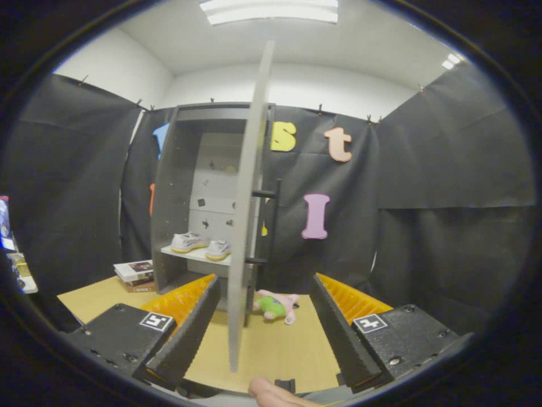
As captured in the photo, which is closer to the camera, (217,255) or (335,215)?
(217,255)

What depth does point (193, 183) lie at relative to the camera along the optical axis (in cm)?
85.0

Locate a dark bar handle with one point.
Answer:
(275, 196)

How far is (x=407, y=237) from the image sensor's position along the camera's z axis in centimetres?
86.0

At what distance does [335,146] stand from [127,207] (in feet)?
4.956

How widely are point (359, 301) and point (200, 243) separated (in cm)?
70.7

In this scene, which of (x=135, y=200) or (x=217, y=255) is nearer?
(x=217, y=255)

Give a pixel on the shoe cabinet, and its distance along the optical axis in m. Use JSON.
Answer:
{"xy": [182, 186], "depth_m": 0.753}

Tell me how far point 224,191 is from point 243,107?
1.438ft

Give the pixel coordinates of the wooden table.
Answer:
(92, 302)

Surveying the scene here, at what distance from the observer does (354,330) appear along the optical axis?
0.065 m

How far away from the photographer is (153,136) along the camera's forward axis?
1.106 metres

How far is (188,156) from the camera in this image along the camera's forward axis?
76.9 centimetres

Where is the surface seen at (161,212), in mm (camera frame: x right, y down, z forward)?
(-405, 36, 599)

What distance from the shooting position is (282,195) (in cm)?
112.9

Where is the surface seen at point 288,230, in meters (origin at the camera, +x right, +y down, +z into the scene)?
(0.106, 0.190, 1.111)

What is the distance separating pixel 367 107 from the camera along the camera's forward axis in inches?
48.58

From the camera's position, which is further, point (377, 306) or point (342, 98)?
point (342, 98)

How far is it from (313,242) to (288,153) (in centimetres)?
66.1

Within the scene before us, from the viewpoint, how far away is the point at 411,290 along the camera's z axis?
0.756 m

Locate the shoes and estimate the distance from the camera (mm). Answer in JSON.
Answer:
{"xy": [201, 245], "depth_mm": 704}
